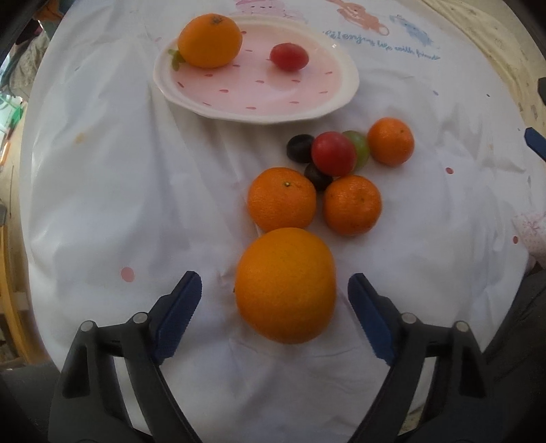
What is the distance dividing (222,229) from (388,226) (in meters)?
0.125

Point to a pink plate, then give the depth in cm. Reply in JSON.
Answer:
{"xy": [259, 91], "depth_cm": 16.9}

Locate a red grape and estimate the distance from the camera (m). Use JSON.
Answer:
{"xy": [289, 56], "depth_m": 0.157}

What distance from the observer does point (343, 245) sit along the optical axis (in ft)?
0.469

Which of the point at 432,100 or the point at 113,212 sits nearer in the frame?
the point at 113,212

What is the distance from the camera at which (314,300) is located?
9.1cm

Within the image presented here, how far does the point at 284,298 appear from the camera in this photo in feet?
0.296

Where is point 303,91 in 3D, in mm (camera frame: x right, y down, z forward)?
(29, -123, 176)

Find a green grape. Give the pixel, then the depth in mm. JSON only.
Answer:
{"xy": [359, 150], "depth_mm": 145}

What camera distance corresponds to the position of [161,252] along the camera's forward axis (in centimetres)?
12.1

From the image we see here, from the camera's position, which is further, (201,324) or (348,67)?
(348,67)

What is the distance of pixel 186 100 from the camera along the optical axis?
0.134m

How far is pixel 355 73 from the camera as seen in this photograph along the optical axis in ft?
0.532

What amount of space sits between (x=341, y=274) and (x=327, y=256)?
0.135ft

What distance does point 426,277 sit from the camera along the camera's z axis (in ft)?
0.432

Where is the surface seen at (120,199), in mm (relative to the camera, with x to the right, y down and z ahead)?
(-108, -13, 119)

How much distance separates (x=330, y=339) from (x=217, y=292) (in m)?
0.079

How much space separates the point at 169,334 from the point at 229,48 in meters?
0.218

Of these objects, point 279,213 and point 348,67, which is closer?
point 279,213

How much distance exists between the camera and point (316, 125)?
166 millimetres
